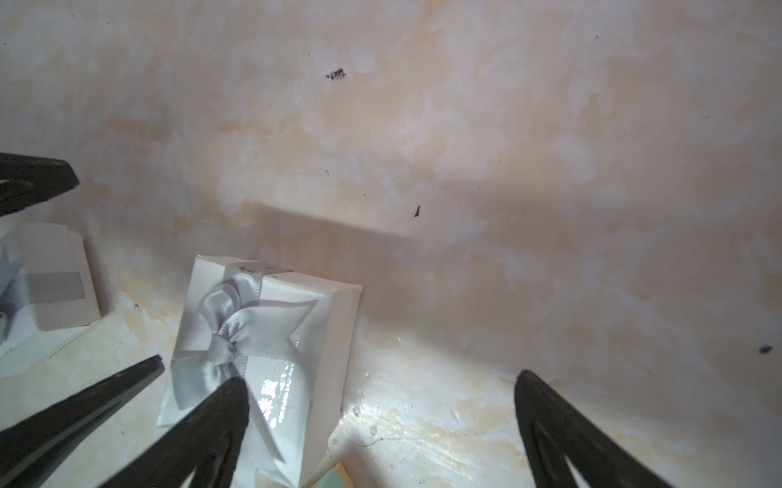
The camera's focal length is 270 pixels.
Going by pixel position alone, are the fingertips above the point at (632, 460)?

Yes

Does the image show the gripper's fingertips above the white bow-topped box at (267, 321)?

No

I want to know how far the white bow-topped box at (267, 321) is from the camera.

4.8 inches

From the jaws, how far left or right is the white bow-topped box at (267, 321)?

Left 2.0 inches

